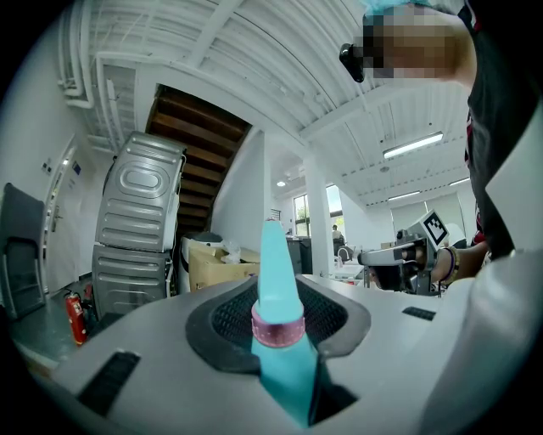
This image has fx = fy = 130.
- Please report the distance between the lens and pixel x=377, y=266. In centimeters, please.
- 20 centimeters
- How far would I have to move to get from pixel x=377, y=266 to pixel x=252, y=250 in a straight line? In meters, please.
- 1.21 meters
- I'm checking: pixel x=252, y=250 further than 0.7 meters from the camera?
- yes
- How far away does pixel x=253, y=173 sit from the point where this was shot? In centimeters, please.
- 155 centimeters
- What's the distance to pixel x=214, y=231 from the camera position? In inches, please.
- 93 inches
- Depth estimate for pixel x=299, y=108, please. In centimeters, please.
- 141 centimeters
